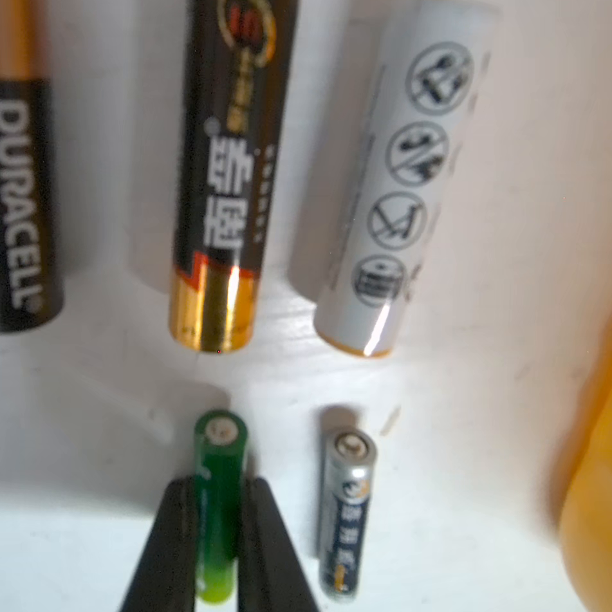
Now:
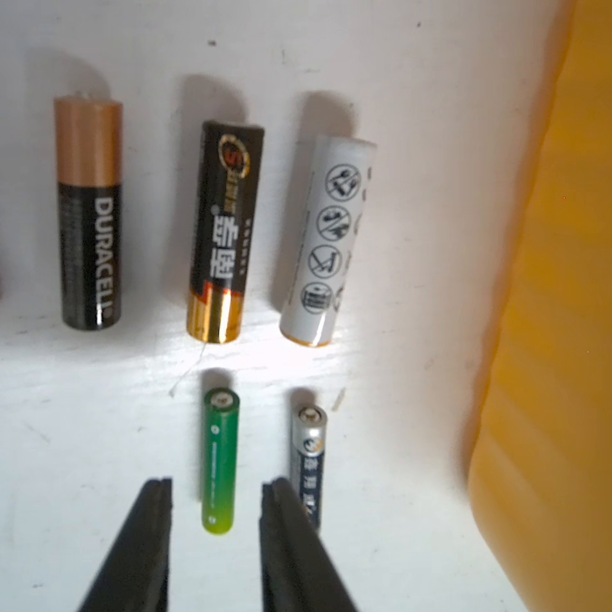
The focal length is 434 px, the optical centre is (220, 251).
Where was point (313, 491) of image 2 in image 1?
[353, 546]
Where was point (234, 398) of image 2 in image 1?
[239, 428]
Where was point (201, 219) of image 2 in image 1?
[188, 148]
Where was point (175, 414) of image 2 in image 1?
[156, 443]
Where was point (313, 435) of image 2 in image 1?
[357, 476]
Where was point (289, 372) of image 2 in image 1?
[321, 384]
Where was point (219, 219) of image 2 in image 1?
[219, 143]
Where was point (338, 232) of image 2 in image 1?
[425, 171]
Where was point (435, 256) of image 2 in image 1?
[551, 217]
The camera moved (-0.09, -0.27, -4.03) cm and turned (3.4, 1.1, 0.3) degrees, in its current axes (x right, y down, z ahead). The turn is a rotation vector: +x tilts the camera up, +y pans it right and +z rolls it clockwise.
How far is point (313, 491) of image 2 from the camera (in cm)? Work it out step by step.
Match in image 1: (353, 546)
Lens distortion: small, but non-square pixels can throw off triangulation
Estimated depth ~ 13.0 cm
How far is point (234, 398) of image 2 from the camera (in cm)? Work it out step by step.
Match in image 1: (239, 428)
Lens distortion: small, but non-square pixels can throw off triangulation
Estimated depth ~ 12.1 cm
